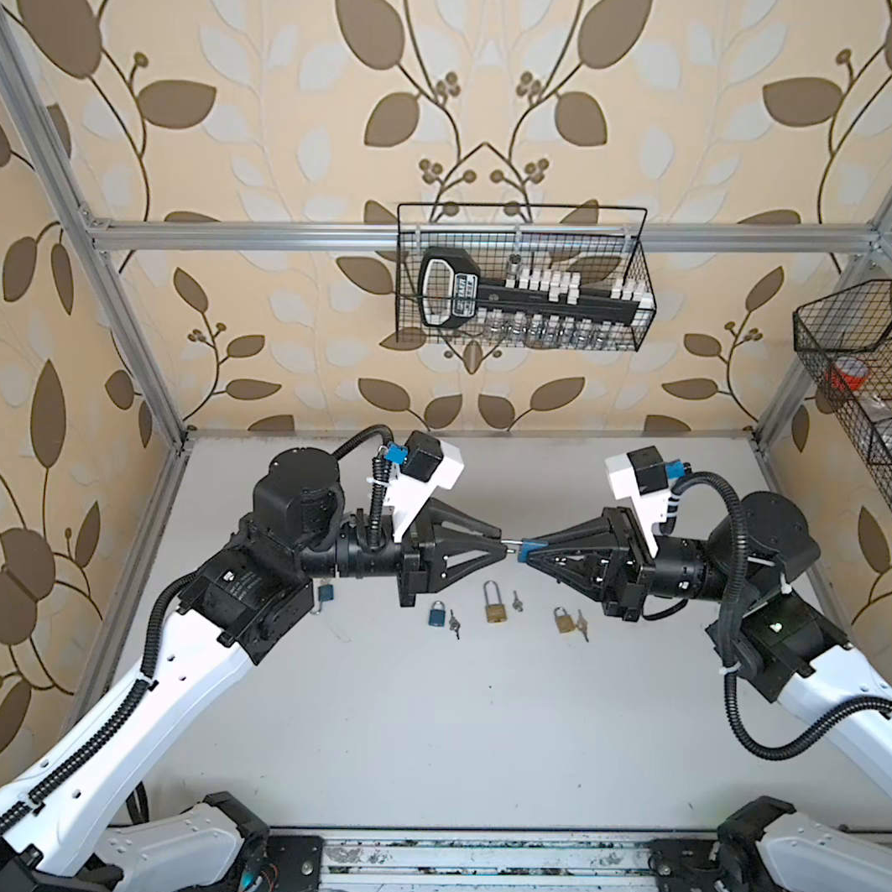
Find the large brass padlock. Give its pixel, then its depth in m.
(496, 612), 0.972 m
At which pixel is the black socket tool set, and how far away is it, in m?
(531, 304), 0.847 m
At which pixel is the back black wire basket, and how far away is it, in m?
(508, 277), 0.832 m
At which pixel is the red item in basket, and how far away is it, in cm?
(850, 372), 89.3 cm
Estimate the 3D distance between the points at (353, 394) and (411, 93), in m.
0.53
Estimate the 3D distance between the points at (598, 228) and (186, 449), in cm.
87.0
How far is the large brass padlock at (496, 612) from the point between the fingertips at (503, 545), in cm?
41.4
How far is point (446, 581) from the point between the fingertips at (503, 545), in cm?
6.6
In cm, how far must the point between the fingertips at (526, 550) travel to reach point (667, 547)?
12.7
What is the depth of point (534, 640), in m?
0.95
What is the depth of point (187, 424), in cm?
126.7
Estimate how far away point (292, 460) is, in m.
0.50
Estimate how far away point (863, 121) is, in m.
0.83
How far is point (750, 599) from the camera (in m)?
0.52
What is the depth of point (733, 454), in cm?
122.6
